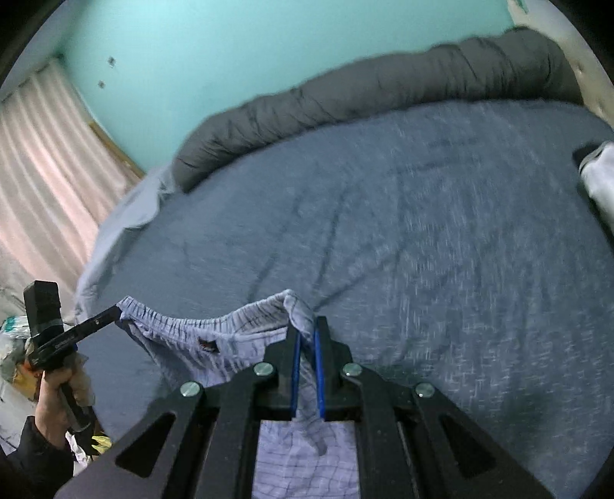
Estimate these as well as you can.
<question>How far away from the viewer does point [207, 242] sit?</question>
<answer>That's 56.7 cm.</answer>
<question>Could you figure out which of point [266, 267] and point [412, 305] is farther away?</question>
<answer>I'd go with point [266, 267].</answer>
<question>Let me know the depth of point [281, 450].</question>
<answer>It's about 15.7 cm away.</answer>
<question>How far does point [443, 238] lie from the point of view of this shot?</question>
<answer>Roughly 27.4 cm from the viewpoint.</answer>
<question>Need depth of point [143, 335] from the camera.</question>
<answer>Looks like 24.1 cm.</answer>
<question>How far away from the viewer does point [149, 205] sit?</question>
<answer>108.7 cm.</answer>
